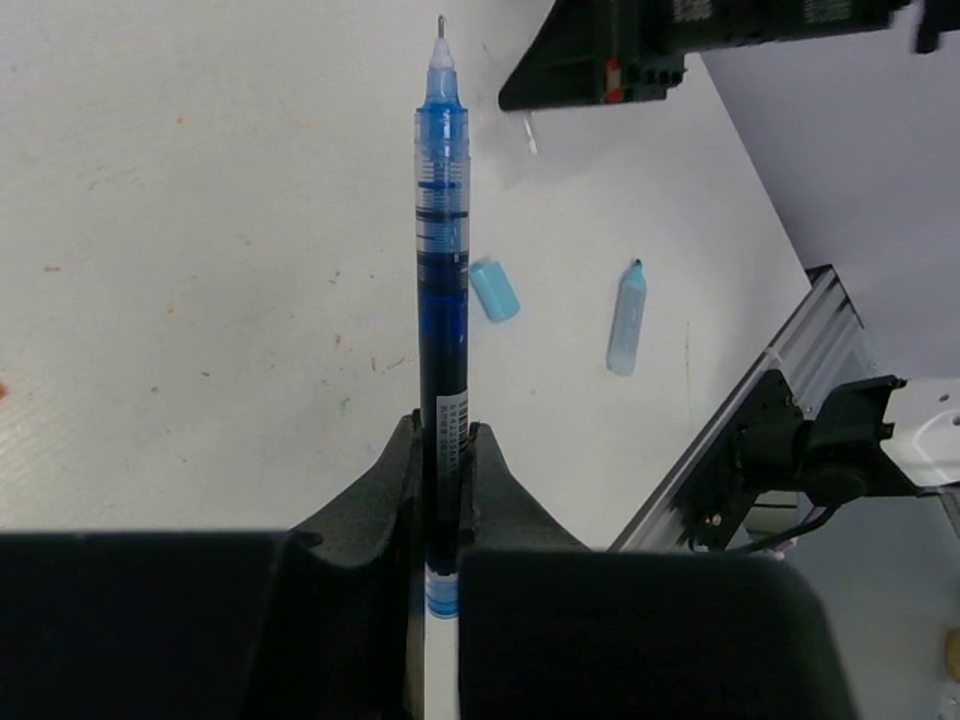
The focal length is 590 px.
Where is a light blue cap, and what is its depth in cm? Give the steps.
Location: (488, 278)
Endpoints: (480, 262), (507, 319)
Size in the image = √((507 − 480)² + (319 − 262)²) = 63 px
Physical size ≈ 4.4 cm
Distance = focal length × physical size ÷ size in the image = 590 × 4.4 ÷ 63 = 41.2 cm
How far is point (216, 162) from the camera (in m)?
0.335
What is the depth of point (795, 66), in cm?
59.2
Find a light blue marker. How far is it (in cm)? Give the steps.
Location: (627, 318)
Endpoints: (618, 374), (636, 261)
Size in the image = √((636 − 618)² + (374 − 261)²) = 114 px
Physical size ≈ 10.0 cm
Distance = focal length × physical size ÷ size in the image = 590 × 10.0 ÷ 114 = 51.8 cm
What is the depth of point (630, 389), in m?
0.489
